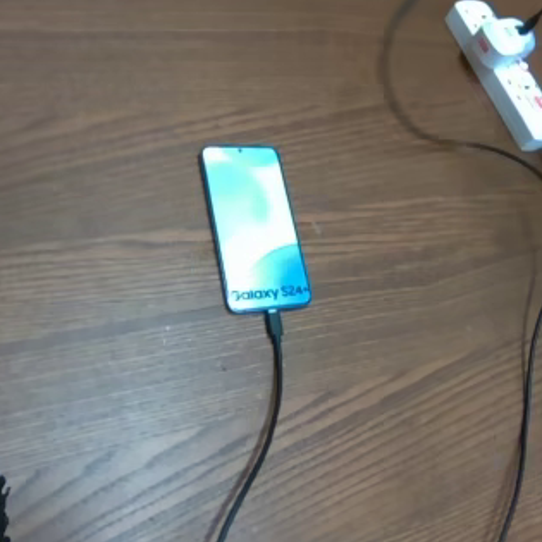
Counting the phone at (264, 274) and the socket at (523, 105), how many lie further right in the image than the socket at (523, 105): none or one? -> None
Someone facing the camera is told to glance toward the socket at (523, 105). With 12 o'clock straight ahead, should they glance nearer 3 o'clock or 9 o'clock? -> 9 o'clock
